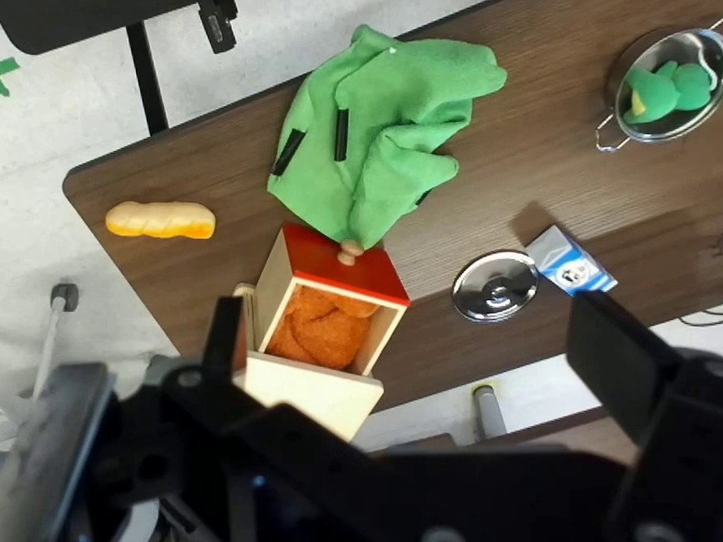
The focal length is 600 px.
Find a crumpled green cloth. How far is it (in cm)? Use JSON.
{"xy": [394, 99], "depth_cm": 50.5}
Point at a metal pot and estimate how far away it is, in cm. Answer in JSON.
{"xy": [683, 50], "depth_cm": 51.0}
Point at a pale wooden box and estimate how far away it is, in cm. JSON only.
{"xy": [322, 396], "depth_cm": 59.4}
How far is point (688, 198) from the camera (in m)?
0.616
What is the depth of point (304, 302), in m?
0.574
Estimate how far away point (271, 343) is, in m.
0.579
